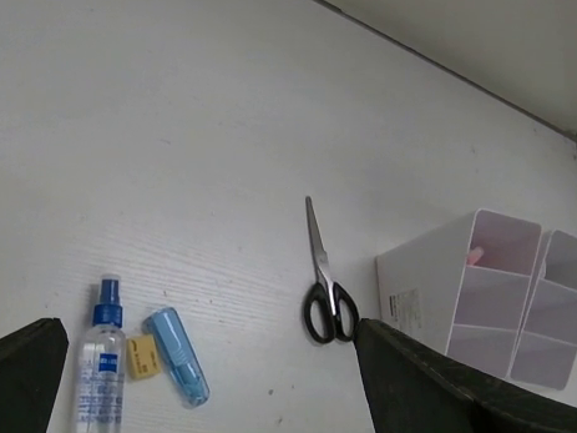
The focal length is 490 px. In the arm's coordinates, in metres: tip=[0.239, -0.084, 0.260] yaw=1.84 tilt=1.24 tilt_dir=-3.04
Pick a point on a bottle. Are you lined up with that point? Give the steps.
Bottle: pixel (102, 374)
Spot straight below the gripper: (83, 390)
Error right in the image ≈ 0.011 m
Error up in the image ≈ 0.011 m
Image right, in the arm's axes = (cos(yaw), sin(yaw)) = (cos(1.84), sin(1.84)) = (-0.266, 0.964)
Image up, in the arm's axes = (-sin(yaw), cos(yaw)) = (-0.964, -0.266)
Move = error right * image right + error up * image up = 0.011 * (-0.266, 0.964) + 0.011 * (-0.964, -0.266) = (-0.014, 0.008) m
Goal = tip + move = (0.239, -0.084) + (-0.014, 0.008) = (0.225, -0.076) m
Length of the move = sqrt((-0.014)^2 + 0.008^2) = 0.016 m
Lined up (within 0.02 m)? 0.016 < 0.02, so yes
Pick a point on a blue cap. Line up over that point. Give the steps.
Blue cap: pixel (107, 312)
Spot straight below the gripper: (83, 390)
Error right in the image ≈ 0.013 m
Error up in the image ≈ 0.059 m
Image right, in the arm's axes = (cos(yaw), sin(yaw)) = (cos(1.84), sin(1.84)) = (-0.266, 0.964)
Image up, in the arm's axes = (-sin(yaw), cos(yaw)) = (-0.964, -0.266)
Move = error right * image right + error up * image up = 0.013 * (-0.266, 0.964) + 0.059 * (-0.964, -0.266) = (-0.060, -0.003) m
Goal = tip + move = (0.239, -0.084) + (-0.060, -0.003) = (0.179, -0.087) m
Length of the move = sqrt((-0.060)^2 + (-0.003)^2) = 0.060 m
Lined up before the move (within 0.02 m)? 0.060 >= 0.02, so no
